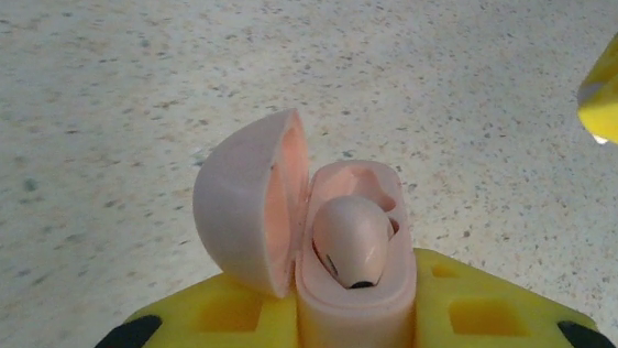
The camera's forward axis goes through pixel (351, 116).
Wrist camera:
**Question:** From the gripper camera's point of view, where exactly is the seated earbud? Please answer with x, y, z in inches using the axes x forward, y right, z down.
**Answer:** (2.6, 0.0, 0.7)

